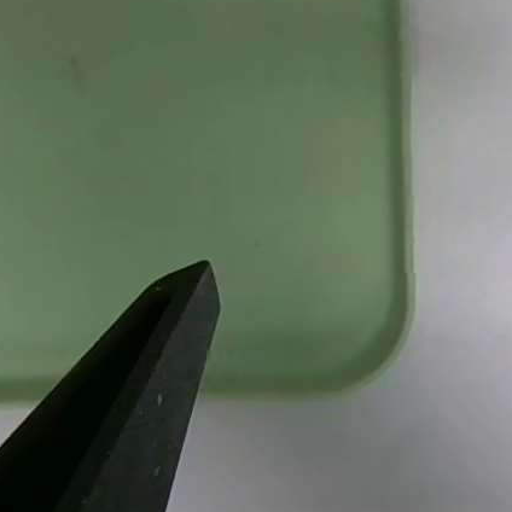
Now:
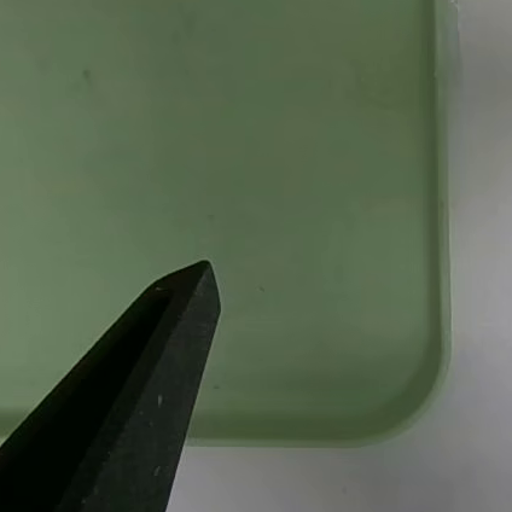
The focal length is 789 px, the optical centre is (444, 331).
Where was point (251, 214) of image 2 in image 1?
[228, 191]
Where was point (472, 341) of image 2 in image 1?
[432, 303]
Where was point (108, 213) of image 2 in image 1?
[90, 190]
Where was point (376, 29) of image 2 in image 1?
[342, 22]
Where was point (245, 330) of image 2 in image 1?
[223, 298]
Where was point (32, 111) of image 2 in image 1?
[14, 94]
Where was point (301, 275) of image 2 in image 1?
[275, 247]
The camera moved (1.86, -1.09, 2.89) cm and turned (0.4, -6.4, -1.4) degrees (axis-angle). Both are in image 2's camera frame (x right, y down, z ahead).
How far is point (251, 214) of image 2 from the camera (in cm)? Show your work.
Match in image 1: (228, 191)
Lens distortion: small
Corrected for the turn = (228, 191) rotated by (-0.4, 6.4, 1.4) degrees = (324, 196)
Disparity in x = 324 - 251 = 73 px
Pixels from centre = 324 - 444 = -120 px
Depth = (focal length × move right - pixels from centre × move ahead) / disparity = (789 × 1.86 - (-120) × 2.89) / 73 = (1467.54 - (-346.8)) / 73 = 1814.34 / 73 = 24.9 cm
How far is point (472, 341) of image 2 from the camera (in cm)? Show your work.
Match in image 1: (432, 303)
Lens distortion: small
Corrected for the turn = (432, 303) rotated by (-0.4, 6.4, 1.4) degrees = (521, 309)
Disparity in x = 521 - 472 = 49 px
Pixels from centre = 521 - 444 = 77 px
Depth = (focal length × move right - pixels from centre × move ahead) / disparity = (789 × 1.86 - 77 × 2.89) / 49 = (1467.54 - 222.53) / 49 = 1245.01 / 49 = 25.4 cm
